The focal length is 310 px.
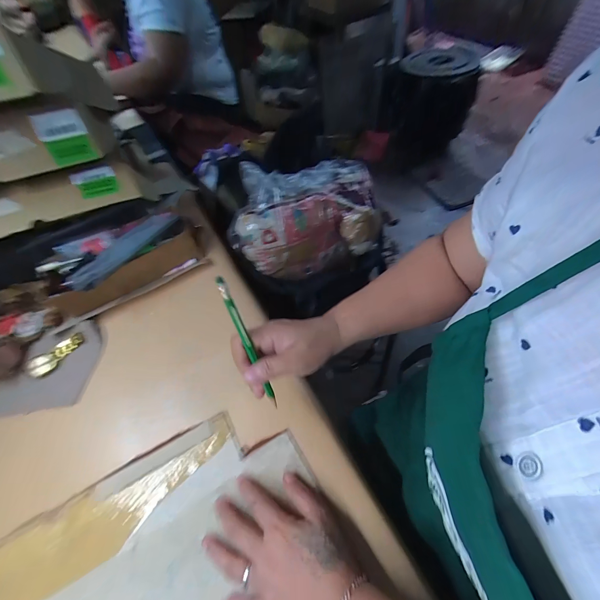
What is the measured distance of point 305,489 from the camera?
301mm

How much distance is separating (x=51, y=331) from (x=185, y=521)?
34.0 centimetres

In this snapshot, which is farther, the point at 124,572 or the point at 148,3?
the point at 148,3

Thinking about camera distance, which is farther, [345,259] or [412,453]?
[345,259]

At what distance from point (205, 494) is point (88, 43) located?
224.7 cm

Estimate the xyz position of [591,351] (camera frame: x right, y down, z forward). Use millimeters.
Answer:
(154, 27, 163)

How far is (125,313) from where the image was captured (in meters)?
0.47

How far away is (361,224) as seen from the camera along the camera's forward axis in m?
0.54

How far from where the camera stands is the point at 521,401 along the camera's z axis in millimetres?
185

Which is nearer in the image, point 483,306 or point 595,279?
point 595,279

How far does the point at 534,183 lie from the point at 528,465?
0.17 m

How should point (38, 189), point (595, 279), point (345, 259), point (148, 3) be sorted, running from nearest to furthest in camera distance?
point (595, 279) < point (38, 189) < point (345, 259) < point (148, 3)

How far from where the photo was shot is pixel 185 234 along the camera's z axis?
1.555ft

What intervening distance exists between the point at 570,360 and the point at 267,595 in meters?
0.29

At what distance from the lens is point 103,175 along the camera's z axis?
0.45m

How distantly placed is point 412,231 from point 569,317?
163.0cm

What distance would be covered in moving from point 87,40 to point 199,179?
1.49 metres

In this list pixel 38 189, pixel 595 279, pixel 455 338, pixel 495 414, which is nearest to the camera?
pixel 595 279

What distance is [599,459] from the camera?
14.9cm

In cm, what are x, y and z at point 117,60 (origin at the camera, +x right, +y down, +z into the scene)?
(-81.9, -107.5, 138.1)

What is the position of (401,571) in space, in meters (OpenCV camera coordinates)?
(0.092, 0.246, 0.279)

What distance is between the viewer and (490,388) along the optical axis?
202mm

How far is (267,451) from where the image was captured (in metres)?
0.34
